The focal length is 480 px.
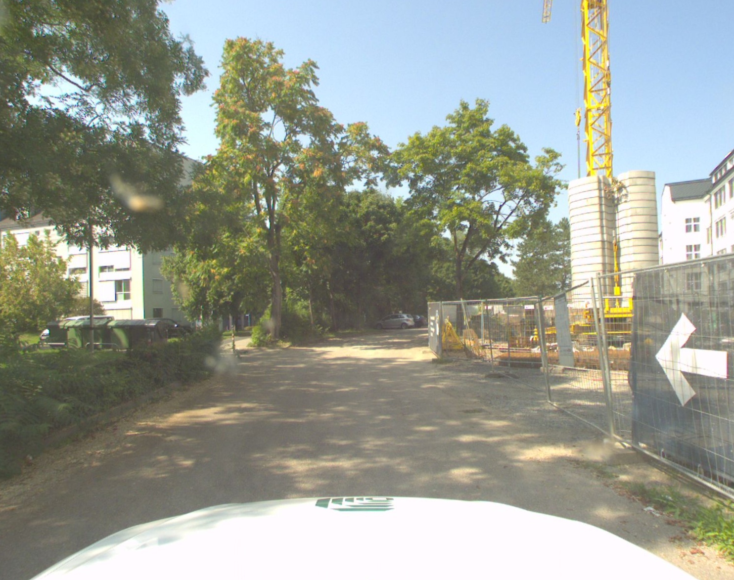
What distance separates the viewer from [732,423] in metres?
3.66

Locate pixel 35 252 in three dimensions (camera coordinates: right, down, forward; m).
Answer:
(-26.65, -2.96, 37.66)

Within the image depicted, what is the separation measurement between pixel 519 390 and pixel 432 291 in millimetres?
59460

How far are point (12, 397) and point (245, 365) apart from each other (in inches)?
425

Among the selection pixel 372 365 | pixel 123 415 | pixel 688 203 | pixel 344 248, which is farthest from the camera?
pixel 688 203

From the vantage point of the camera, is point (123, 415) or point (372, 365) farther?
point (372, 365)

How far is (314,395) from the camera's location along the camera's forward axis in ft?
31.2

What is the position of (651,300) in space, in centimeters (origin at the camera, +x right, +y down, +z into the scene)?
(273, 11, 474)

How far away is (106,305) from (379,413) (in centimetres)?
5100

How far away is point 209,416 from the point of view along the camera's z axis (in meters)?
7.33

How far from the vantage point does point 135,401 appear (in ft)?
25.7

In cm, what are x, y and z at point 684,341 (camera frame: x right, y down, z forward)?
(285, 46, 443)

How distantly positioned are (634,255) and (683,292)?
15.6 meters

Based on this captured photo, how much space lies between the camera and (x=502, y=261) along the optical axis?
27.3 metres

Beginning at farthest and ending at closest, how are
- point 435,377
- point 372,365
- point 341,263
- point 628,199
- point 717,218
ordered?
point 717,218
point 341,263
point 628,199
point 372,365
point 435,377

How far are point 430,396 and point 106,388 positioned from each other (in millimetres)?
5743

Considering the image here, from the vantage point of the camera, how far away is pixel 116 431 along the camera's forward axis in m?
6.29

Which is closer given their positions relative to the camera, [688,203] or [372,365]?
[372,365]

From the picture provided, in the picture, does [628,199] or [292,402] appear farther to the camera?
[628,199]

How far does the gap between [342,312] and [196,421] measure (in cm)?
3646

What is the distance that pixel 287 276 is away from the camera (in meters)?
25.6

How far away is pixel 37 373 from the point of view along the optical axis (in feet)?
16.3

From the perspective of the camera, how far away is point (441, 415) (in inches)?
301
